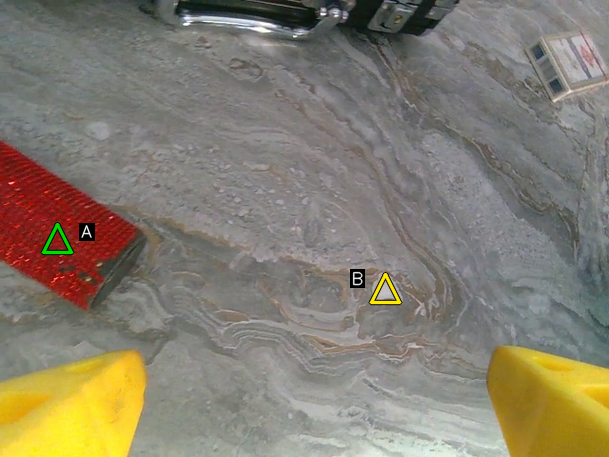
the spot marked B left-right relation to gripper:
right
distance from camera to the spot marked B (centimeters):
23
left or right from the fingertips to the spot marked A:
left
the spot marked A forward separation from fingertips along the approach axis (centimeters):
5
